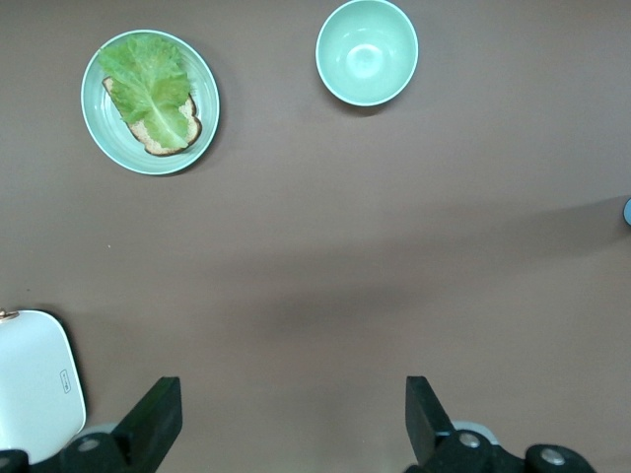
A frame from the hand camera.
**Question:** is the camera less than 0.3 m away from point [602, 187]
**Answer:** no

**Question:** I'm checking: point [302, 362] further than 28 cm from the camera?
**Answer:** yes

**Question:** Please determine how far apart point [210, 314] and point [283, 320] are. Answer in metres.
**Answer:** My estimate is 0.121 m.

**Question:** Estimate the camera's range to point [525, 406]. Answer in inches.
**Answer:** It's 25.6 in away.

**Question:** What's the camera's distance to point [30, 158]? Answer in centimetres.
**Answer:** Roughly 58.7 cm.

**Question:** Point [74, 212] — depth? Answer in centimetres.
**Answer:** 60.2 cm from the camera.

